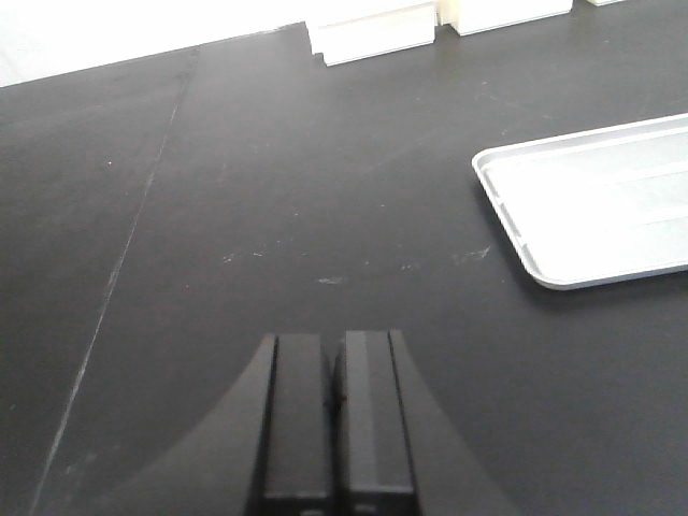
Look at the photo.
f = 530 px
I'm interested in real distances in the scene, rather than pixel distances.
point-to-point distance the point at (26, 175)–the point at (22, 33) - 0.351 meters
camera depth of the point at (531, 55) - 0.534 meters
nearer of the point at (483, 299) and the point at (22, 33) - The point at (483, 299)
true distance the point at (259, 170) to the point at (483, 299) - 0.239 meters
